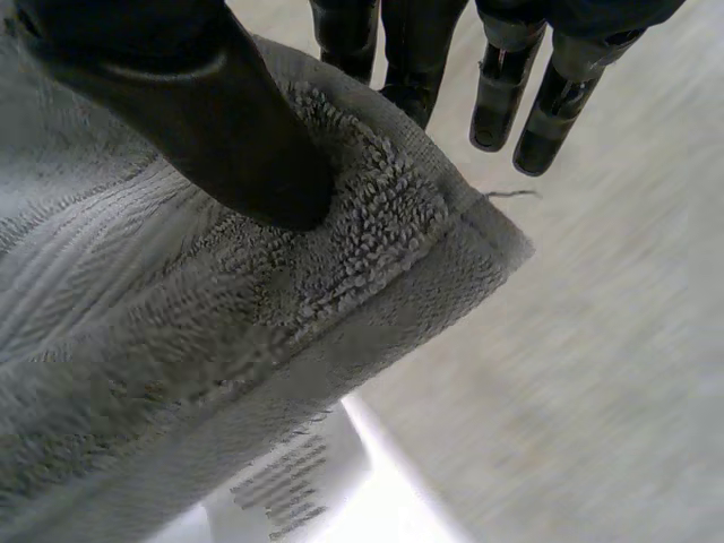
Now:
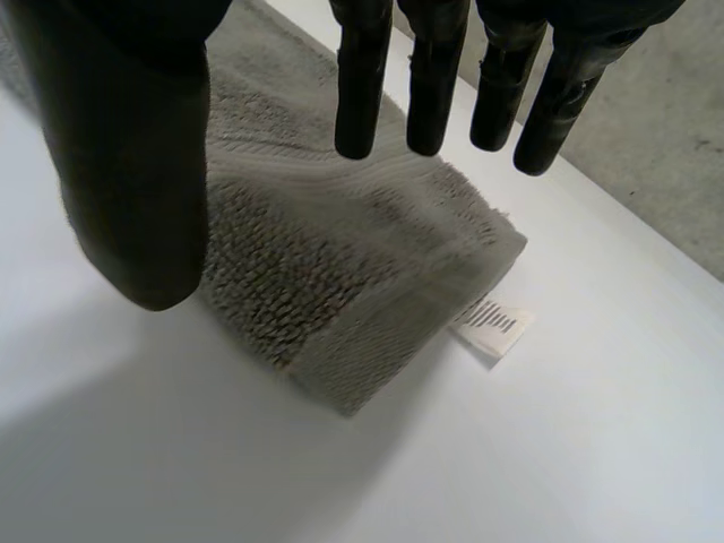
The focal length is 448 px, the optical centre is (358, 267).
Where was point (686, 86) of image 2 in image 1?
[482, 408]
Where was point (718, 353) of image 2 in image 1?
out of view
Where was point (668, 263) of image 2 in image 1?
out of view
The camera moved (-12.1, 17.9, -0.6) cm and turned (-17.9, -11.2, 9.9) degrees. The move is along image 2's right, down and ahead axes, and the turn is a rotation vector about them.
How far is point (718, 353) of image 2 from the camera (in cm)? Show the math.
Same point in image 1: out of view, so can't triangulate
Estimated depth ≈ 36.6 cm
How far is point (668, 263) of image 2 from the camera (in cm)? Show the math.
Same point in image 1: out of view, so can't triangulate
Estimated depth ≈ 48.9 cm
